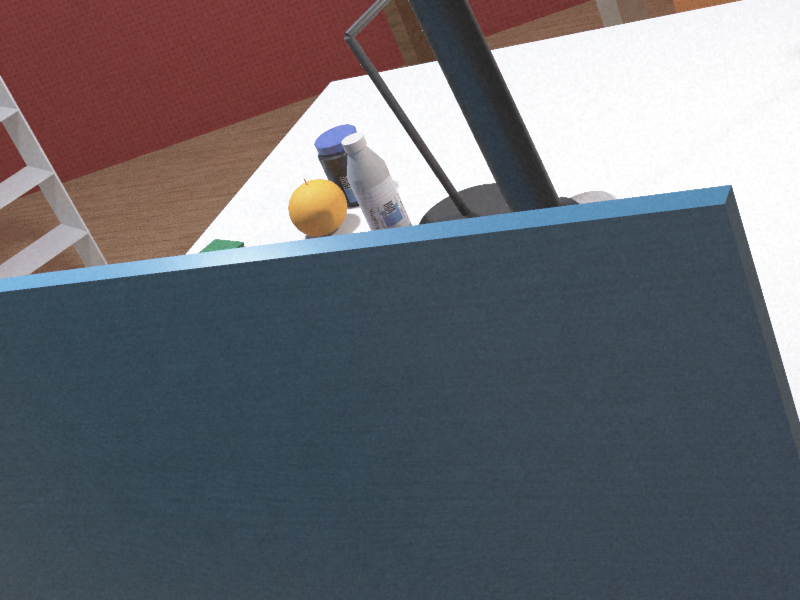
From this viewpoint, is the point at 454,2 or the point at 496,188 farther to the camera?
the point at 496,188

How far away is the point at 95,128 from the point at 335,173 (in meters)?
3.27

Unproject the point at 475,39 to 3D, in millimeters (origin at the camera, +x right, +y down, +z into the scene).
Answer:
(66, -226, 1169)

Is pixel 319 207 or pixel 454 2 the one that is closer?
pixel 454 2

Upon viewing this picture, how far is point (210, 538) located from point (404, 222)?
0.73 metres

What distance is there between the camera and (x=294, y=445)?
39.24 inches

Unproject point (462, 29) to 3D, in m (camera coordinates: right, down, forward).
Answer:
(0.054, -0.233, 1.161)

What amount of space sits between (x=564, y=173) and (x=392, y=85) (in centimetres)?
57.8

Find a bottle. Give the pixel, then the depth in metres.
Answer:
[373, 186], 1.718 metres

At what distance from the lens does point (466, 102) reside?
1.19 meters

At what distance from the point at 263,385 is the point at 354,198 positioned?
0.95 metres

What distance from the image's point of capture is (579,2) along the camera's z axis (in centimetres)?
461.1

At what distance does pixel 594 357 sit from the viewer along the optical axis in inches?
32.90

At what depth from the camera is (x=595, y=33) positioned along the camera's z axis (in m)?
2.11

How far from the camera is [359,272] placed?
866 millimetres

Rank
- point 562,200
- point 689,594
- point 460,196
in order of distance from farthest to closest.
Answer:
point 460,196 → point 562,200 → point 689,594

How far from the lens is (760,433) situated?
0.82m

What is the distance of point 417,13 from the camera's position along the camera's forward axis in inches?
45.87
